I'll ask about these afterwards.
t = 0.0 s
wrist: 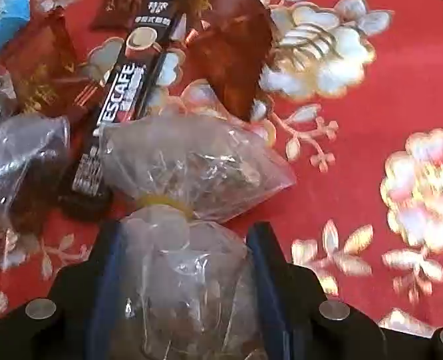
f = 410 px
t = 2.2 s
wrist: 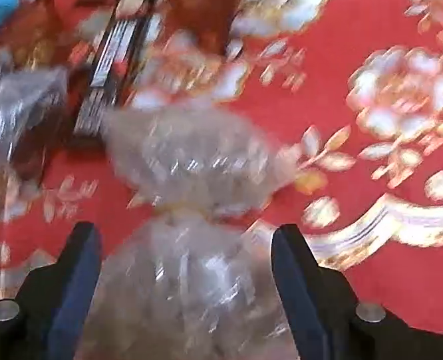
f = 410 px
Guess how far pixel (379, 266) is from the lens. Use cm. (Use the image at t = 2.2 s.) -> Its depth is about 14.5 centimetres.
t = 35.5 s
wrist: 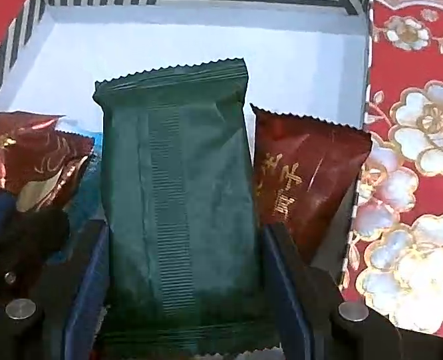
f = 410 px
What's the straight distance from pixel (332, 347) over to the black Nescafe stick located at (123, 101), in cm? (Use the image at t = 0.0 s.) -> Close to 14.4 centimetres.
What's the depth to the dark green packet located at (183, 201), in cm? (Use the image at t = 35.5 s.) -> It's about 11.9 centimetres away.
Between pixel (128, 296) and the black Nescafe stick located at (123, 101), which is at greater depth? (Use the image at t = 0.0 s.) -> The black Nescafe stick located at (123, 101) is the more distant one.
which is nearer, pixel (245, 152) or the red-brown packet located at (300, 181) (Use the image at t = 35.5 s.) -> I'd say pixel (245, 152).
